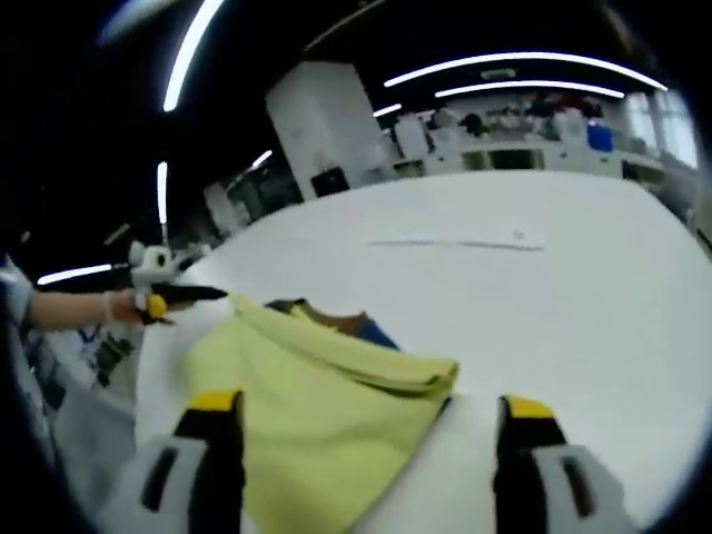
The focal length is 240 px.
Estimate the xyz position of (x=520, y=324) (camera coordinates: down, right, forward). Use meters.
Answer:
(0.034, 0.136, 0.172)

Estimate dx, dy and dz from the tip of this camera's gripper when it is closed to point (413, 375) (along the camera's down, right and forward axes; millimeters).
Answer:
(8, 22, 27)

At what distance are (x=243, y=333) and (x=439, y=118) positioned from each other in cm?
454.4

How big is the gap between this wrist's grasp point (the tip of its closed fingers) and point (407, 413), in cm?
3.3

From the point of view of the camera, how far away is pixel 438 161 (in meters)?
1.931

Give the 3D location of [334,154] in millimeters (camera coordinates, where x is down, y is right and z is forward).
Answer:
(-1576, -376, 2445)

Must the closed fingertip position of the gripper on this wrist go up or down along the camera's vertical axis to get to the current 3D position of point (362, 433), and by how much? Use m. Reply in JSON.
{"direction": "down", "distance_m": 0.044}

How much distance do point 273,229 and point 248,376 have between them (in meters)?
0.909

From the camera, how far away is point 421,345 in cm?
19.7

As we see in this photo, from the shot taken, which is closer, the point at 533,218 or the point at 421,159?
the point at 533,218

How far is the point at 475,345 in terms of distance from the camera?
17.4cm

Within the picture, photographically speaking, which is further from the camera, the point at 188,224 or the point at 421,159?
the point at 188,224

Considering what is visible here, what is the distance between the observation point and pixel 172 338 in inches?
15.87

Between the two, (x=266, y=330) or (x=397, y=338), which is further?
(x=266, y=330)

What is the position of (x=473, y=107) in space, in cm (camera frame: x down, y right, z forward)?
(-443.7, 266.0, 405.0)

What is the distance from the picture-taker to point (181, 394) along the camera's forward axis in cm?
22.8

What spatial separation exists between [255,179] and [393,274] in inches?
231.69

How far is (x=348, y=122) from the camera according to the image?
246.1cm

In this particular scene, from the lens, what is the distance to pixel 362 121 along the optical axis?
2.610 m

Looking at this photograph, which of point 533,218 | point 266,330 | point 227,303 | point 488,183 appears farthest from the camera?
point 488,183

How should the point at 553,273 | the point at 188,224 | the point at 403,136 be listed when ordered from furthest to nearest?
1. the point at 188,224
2. the point at 403,136
3. the point at 553,273

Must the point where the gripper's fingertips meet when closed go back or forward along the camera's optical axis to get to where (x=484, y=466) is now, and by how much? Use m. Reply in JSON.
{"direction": "back", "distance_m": 0.033}

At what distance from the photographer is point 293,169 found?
2.889 meters

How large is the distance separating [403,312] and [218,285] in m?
0.594

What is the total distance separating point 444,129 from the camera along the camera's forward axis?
1796 millimetres

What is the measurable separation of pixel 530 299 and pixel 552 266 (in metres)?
0.072

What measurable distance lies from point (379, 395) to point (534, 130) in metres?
6.173
